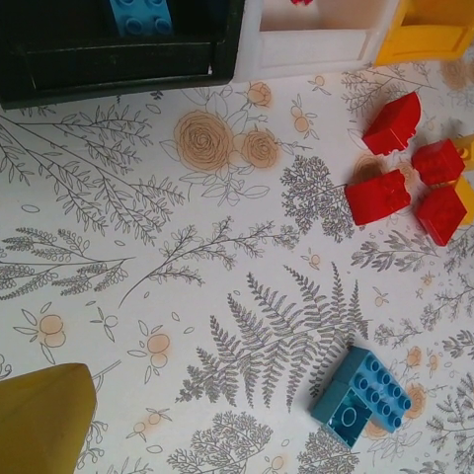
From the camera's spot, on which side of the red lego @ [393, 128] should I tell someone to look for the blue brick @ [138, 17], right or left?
left

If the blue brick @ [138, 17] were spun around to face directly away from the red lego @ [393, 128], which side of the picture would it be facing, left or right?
left

